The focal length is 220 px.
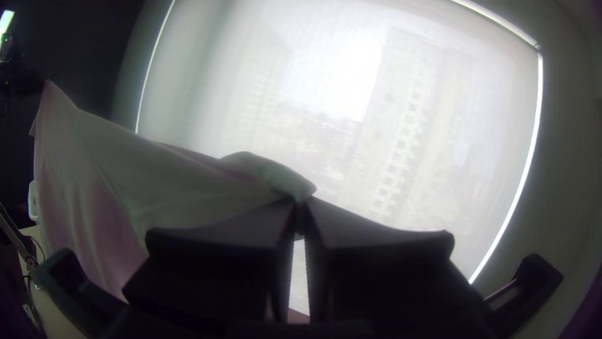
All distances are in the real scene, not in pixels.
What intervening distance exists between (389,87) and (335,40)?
0.740 feet

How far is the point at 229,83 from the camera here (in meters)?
0.80

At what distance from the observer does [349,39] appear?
2.008 ft

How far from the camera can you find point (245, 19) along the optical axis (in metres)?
0.74

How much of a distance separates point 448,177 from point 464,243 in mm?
281

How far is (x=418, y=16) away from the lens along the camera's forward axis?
1.686 feet

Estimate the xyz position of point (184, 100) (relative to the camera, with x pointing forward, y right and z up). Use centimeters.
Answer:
(88.9, -55.1, 20.5)

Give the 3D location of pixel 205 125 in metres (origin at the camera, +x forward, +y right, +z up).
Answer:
(0.858, -0.412, 0.080)

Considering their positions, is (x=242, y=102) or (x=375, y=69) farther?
(x=242, y=102)

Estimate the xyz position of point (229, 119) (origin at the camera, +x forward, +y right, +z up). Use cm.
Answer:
(81.5, -28.6, 9.6)

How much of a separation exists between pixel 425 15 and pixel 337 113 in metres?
0.45

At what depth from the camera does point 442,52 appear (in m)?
0.51

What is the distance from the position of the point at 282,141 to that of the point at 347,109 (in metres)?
0.25

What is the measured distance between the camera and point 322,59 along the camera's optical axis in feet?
2.15

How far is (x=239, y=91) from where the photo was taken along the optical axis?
0.79 m

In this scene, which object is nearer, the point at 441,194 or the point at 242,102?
the point at 441,194

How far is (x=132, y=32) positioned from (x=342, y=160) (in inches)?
65.89

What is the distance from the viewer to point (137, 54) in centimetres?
103.0

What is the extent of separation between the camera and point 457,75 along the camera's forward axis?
50.2 cm

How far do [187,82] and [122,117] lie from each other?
0.79 meters

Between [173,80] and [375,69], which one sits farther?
[173,80]
